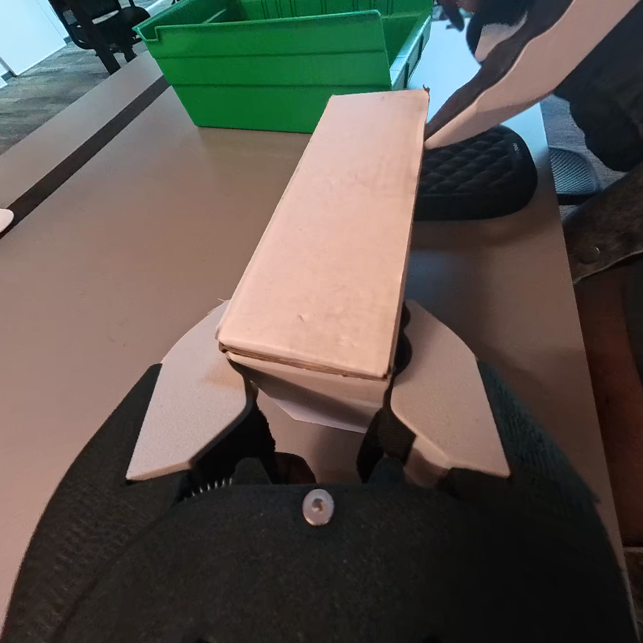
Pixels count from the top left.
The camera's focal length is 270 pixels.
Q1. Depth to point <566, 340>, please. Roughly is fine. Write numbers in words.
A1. seventeen centimetres

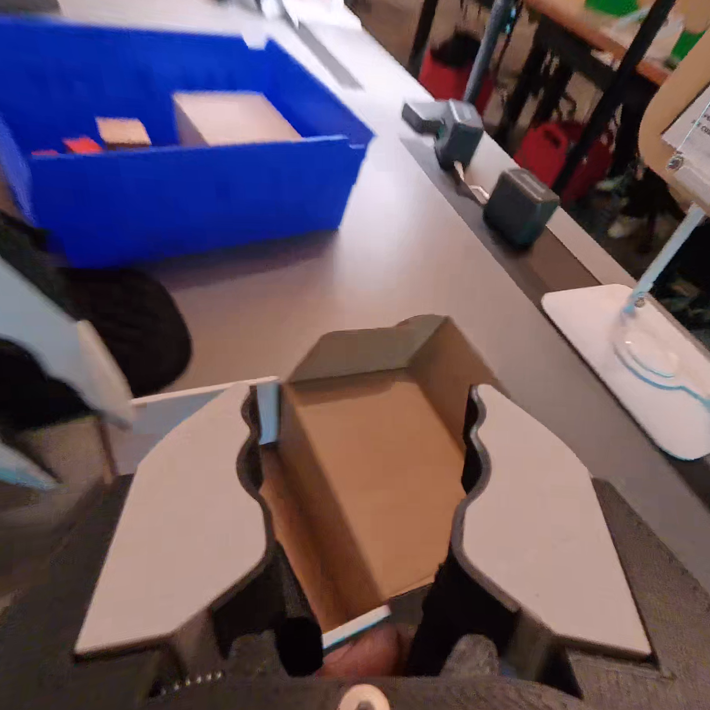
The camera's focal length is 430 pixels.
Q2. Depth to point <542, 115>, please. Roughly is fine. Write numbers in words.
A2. two hundred thirty-one centimetres

